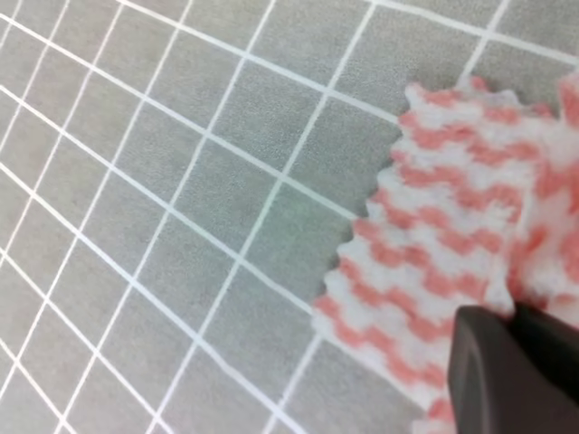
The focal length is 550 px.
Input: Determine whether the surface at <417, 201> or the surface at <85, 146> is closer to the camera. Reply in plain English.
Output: The nearer one is the surface at <417, 201>.
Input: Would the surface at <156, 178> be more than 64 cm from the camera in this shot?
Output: nope
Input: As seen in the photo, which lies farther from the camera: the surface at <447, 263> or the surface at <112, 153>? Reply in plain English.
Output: I think the surface at <112, 153>.
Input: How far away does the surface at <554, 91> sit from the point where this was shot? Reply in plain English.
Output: 17.6 cm, roughly.
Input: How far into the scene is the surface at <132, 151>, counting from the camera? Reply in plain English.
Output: 27.0 cm or so.
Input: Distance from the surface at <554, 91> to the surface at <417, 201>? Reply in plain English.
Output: Straight line: 5.4 cm.
